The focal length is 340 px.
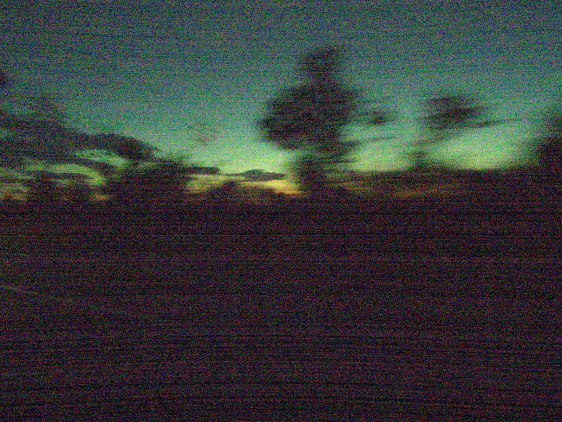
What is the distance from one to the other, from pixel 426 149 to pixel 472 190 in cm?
287

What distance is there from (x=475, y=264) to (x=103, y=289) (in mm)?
9705

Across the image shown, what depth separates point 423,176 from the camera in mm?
15374

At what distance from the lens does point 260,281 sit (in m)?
8.50

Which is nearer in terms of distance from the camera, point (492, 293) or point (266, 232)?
point (492, 293)

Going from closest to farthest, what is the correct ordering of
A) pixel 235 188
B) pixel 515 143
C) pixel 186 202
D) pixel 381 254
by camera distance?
pixel 381 254 < pixel 515 143 < pixel 235 188 < pixel 186 202

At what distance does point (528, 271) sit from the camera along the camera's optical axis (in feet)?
30.6

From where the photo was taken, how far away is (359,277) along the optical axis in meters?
9.21

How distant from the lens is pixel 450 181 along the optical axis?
1510 centimetres

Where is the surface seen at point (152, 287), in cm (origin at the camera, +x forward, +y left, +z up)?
(763, 291, -167)

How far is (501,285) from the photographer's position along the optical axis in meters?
8.35

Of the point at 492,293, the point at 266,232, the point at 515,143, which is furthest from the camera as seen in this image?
the point at 266,232

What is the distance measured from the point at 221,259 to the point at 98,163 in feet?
57.8

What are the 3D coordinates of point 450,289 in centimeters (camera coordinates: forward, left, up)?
(784, -372, -167)

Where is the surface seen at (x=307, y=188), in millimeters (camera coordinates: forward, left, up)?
(16972, -1279, 1049)

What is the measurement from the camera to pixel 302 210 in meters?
17.6

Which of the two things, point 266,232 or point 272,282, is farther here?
point 266,232

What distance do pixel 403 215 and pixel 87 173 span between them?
27.6 meters

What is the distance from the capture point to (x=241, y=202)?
65.8 ft

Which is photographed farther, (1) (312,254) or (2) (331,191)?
(2) (331,191)

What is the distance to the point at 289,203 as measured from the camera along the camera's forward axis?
17.8m

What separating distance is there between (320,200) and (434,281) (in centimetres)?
967

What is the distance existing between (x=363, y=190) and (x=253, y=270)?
8429 millimetres
